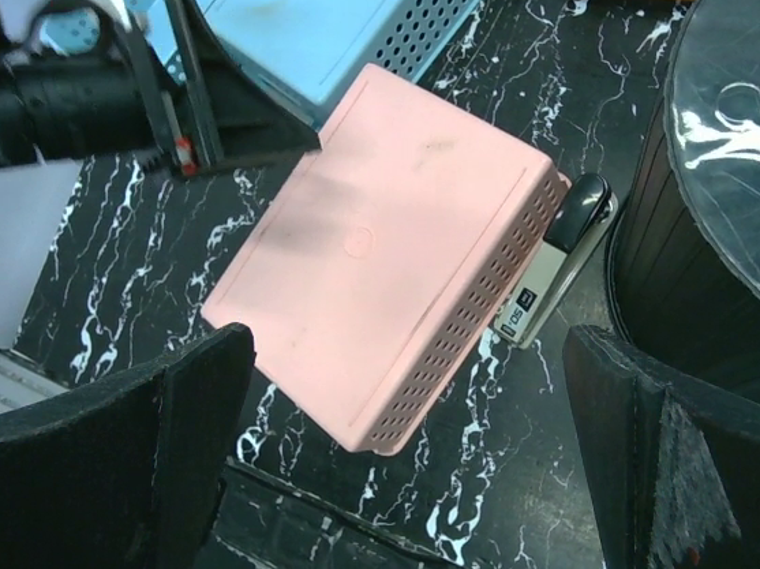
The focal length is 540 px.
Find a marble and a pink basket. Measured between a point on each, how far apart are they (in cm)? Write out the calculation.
Marble: at (485, 493), depth ≈ 43.9 cm
Pink basket: at (395, 242), depth ≈ 41.9 cm
Difference across the image ≈ 21.7 cm
Depth difference = 43.9 − 41.9 = 2.0 cm
Total distance = √(difference across the image² + depth difference²) = √(21.7² + 2.0²) = 21.8 cm
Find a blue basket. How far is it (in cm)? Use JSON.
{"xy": [303, 12], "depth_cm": 49.9}
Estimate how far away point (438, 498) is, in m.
0.45
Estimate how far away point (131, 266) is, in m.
0.62
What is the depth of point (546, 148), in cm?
48.4
